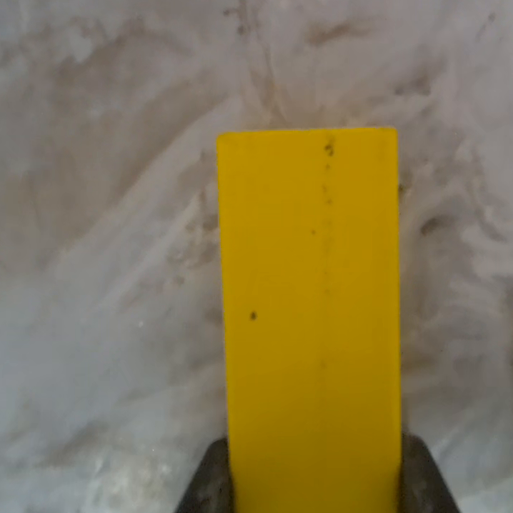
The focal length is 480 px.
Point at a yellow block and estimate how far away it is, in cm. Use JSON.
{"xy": [305, 185], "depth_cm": 7.9}
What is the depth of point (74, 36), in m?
0.09
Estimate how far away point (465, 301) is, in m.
0.10
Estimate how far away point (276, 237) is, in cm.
8.0
